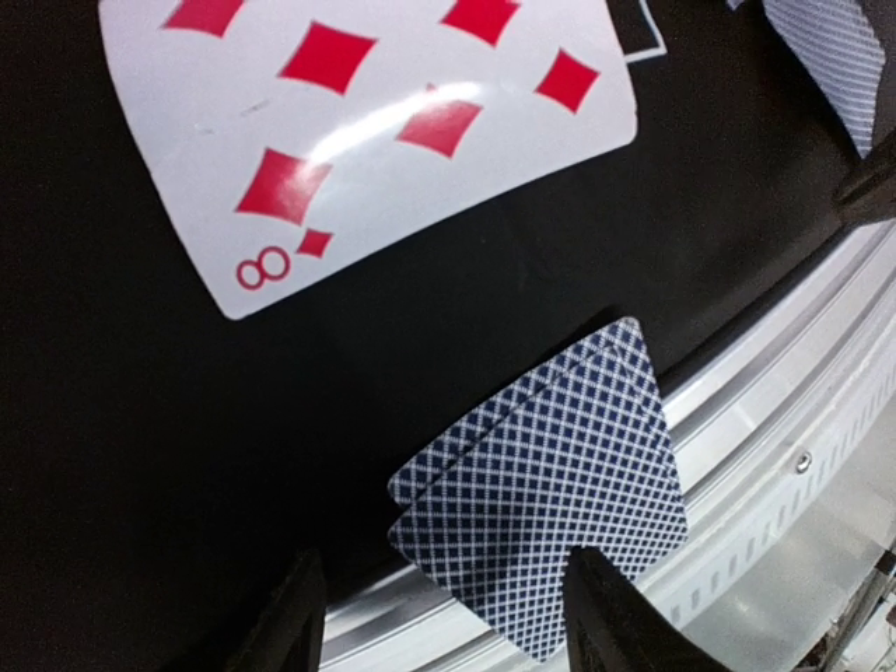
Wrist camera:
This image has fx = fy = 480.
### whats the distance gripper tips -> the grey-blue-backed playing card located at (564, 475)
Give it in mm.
It measures 34 mm.

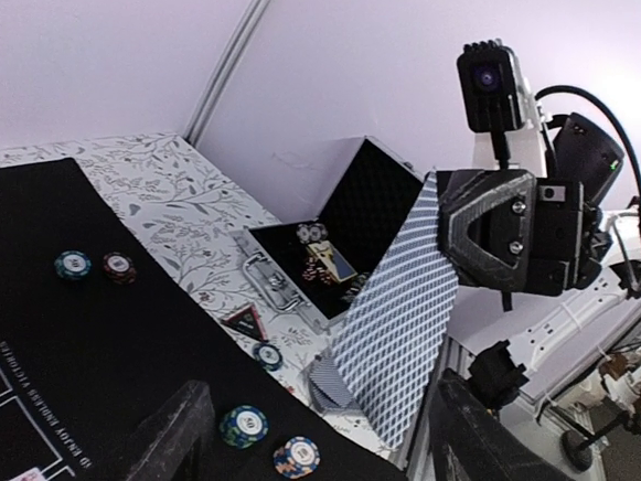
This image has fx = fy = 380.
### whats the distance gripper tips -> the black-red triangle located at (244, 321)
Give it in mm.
It measures 403 mm.

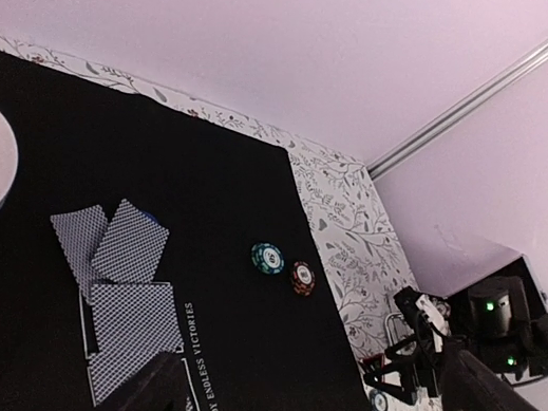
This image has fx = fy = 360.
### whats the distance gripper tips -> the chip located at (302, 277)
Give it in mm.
It measures 379 mm.

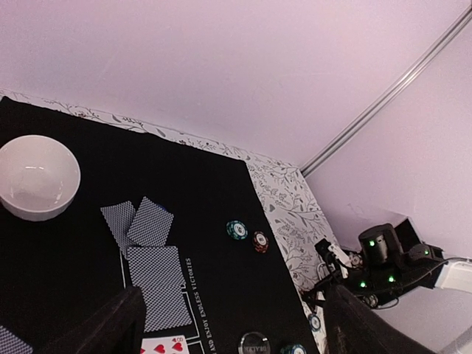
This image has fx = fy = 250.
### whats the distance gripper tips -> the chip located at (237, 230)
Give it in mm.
It measures 391 mm.

